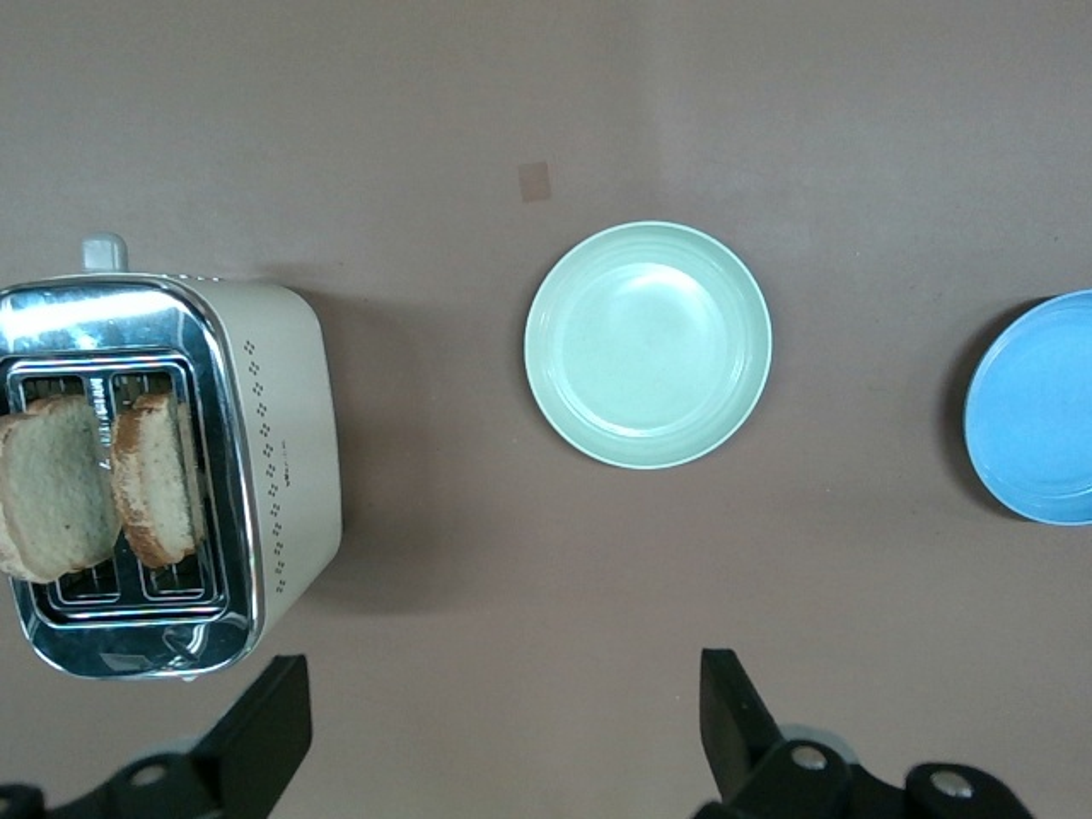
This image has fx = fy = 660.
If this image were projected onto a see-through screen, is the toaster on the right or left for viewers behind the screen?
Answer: right
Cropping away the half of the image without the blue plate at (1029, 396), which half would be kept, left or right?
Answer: right
